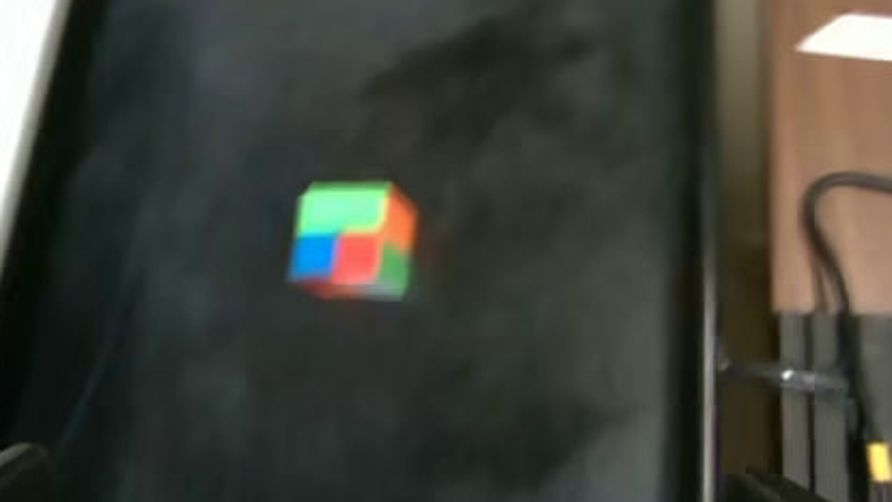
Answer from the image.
gripper to the cube: go left or go right?
left

After a 0.5 meters push forward along its pointing axis, is the end effector still shy of the cube? Write 1 for yes and 0 for no.
0

